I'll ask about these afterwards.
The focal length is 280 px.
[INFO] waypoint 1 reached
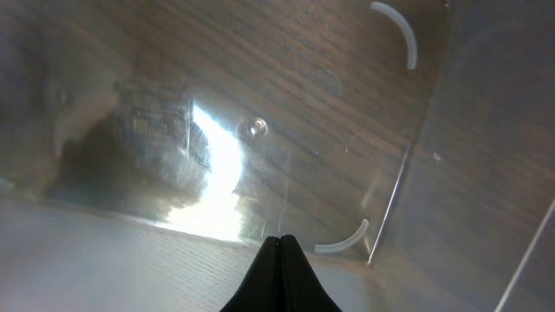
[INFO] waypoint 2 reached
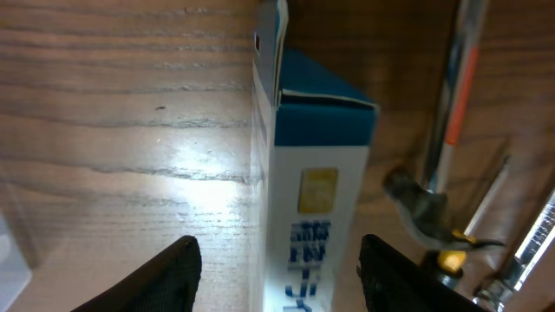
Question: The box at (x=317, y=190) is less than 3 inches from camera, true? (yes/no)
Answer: Yes.

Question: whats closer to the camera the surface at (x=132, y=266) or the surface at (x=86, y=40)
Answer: The surface at (x=86, y=40).

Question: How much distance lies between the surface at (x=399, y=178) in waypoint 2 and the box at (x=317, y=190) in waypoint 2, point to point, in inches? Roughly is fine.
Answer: Around 4 inches.

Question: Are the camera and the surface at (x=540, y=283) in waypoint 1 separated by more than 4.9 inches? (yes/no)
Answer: Yes.

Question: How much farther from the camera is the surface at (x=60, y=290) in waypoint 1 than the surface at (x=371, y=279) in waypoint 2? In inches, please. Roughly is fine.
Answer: 6 inches.

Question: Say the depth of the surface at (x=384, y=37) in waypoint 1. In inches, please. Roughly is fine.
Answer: Around 6 inches.

